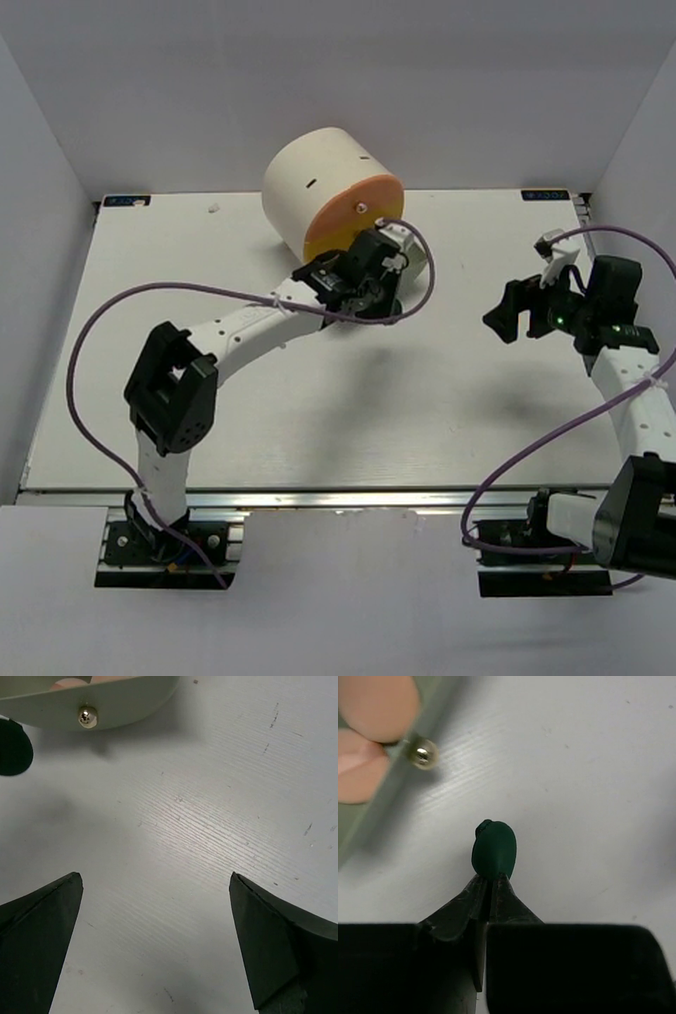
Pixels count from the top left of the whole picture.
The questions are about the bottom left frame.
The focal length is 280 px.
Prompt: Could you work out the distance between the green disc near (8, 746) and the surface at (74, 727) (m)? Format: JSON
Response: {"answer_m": 0.120}

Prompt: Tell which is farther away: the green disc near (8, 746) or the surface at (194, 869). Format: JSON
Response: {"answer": "surface at (194, 869)"}

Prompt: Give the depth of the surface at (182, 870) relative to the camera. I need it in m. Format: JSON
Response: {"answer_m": 0.309}

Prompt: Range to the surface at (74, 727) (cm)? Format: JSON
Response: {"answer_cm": 32.9}

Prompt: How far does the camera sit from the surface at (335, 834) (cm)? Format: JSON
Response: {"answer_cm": 28.9}

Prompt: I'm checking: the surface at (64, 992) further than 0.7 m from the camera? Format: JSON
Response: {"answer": false}

